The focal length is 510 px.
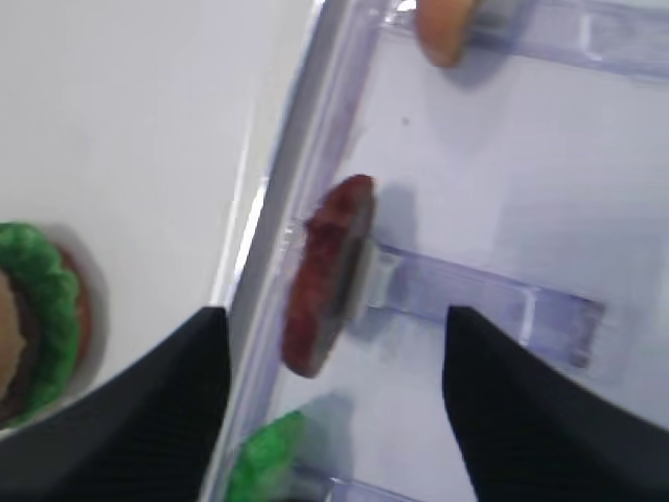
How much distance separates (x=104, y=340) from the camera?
307mm

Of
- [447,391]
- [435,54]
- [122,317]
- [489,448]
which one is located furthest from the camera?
[122,317]

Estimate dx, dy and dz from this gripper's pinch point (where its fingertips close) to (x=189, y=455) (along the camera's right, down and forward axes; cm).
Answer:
(-2.7, 1.6, -2.7)

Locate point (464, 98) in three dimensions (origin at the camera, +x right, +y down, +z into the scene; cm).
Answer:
(6.7, -7.2, 27.0)

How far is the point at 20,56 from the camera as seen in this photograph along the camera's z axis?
0.321 m

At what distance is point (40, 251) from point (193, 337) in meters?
0.236

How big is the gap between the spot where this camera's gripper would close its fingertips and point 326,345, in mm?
93

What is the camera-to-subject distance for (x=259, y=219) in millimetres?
283

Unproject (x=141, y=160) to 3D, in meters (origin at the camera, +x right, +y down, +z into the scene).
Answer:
(-0.116, -0.044, 0.304)

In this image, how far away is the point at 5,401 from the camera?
264mm

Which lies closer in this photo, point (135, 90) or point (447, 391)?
point (447, 391)

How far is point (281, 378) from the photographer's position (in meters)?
0.289

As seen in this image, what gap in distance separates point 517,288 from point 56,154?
0.280 metres

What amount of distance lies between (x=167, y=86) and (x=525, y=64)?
0.200 meters

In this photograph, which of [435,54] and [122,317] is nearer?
[435,54]

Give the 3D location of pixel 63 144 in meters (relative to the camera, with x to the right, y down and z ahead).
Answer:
(-0.167, -0.055, 0.314)

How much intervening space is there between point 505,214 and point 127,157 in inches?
8.64

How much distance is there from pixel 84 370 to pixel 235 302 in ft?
0.355

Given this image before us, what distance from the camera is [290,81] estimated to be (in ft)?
0.946

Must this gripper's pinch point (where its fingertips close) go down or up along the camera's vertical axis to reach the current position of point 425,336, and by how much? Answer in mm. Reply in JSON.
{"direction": "down", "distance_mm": 29}

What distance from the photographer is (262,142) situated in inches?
11.44

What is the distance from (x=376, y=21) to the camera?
0.918 ft

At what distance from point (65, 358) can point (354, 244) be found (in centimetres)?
18.5

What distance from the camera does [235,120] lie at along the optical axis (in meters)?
0.294

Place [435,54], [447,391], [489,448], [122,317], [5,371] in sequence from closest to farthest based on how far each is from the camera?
[489,448]
[447,391]
[435,54]
[5,371]
[122,317]

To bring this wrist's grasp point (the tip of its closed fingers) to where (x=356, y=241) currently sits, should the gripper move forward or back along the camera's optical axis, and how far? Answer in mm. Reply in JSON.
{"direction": "forward", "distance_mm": 93}

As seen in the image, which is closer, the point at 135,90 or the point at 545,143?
the point at 545,143
